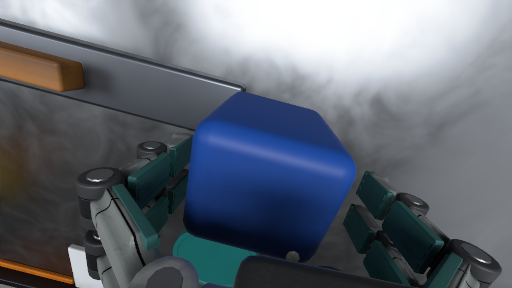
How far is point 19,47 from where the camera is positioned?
0.503 feet

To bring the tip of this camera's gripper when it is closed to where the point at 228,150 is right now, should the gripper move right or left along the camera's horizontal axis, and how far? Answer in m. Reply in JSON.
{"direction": "left", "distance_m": 0.021}

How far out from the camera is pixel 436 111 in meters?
0.18

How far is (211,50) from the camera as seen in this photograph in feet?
0.59

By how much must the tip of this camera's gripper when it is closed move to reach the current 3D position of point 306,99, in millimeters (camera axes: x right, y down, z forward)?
(35, -69, 41)

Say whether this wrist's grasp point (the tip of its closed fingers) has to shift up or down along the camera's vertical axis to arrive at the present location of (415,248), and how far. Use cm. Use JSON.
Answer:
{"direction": "down", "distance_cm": 1.9}

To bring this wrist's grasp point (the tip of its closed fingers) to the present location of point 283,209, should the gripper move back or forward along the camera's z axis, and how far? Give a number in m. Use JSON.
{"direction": "back", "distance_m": 0.075}

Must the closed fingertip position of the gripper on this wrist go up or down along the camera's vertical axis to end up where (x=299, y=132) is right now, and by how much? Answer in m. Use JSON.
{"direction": "up", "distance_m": 0.032}

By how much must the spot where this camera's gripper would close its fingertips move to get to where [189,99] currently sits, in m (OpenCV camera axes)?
(-0.067, -0.064, 0.017)

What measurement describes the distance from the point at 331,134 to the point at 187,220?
0.07 metres

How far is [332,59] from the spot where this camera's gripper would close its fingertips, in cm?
11.7

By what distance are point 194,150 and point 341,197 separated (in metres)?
0.05

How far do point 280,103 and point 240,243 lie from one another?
76 mm

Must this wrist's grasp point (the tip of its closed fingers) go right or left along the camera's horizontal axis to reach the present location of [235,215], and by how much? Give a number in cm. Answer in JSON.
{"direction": "left", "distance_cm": 2.0}

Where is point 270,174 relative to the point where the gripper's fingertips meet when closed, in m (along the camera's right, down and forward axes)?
(-0.007, -0.017, -0.080)

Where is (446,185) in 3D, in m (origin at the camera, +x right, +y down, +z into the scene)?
(0.199, 0.043, 0.208)

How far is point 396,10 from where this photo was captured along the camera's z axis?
15.5cm

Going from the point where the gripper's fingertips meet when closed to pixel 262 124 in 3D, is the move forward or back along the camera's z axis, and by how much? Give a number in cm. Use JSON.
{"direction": "back", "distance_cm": 7.3}

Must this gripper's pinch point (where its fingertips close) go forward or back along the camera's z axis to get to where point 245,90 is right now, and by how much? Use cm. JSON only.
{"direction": "forward", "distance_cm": 2.4}

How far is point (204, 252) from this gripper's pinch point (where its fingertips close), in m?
0.15
